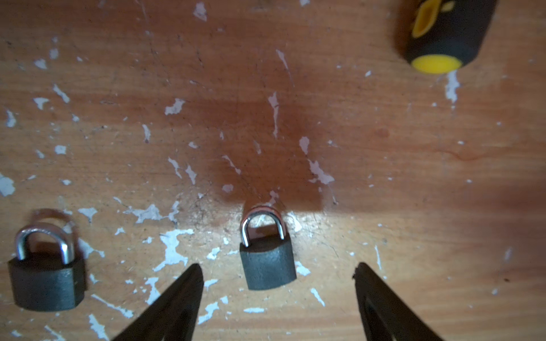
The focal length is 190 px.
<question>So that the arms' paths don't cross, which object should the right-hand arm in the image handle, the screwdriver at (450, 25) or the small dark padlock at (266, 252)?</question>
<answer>The screwdriver</answer>
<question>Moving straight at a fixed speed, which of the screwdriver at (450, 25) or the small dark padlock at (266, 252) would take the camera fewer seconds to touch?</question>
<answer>The screwdriver</answer>
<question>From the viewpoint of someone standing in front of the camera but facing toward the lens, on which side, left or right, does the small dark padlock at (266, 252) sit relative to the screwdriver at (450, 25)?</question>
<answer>Right</answer>
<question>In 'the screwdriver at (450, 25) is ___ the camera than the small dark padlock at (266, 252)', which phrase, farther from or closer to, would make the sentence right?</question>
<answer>Closer to</answer>
